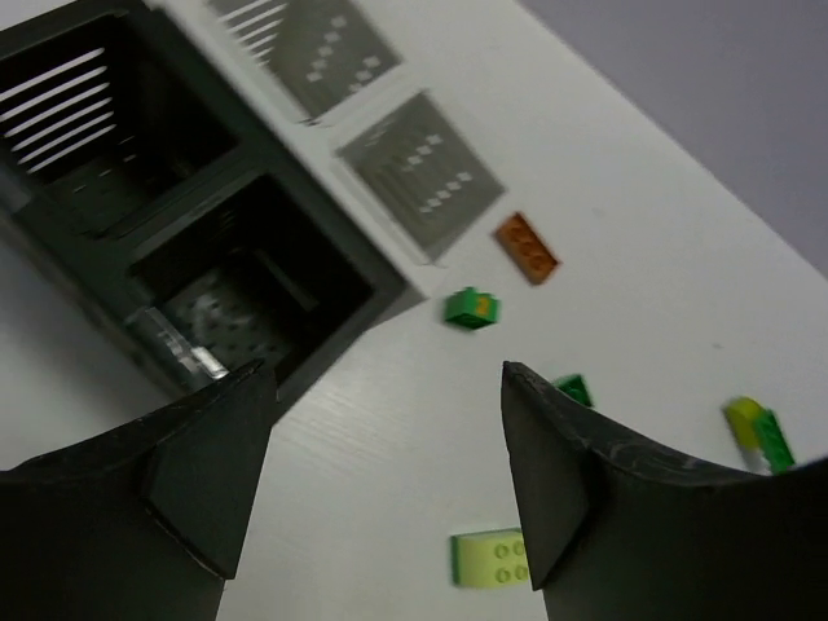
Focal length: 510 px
From the gripper's fingertips, is the black container at (x=183, y=214) farther than 70mm away in a straight line?
1) No 2) Yes
Answer: 2
If the black container at (x=183, y=214) were picked up and set down at the small green brick at (x=472, y=309), which way would it have moved across the image: left or right?
1) right 2) left
Answer: 1
Pick up or down. In the frame, which way is the small green brick at (x=472, y=309) from the black container at (x=183, y=214)?
1) up 2) down
Answer: 2
To get to the orange plate at (x=527, y=247), which way along the depth axis does the black container at (x=183, y=214) move, closer to the camera or farther from it?
1) farther 2) closer
Answer: 1
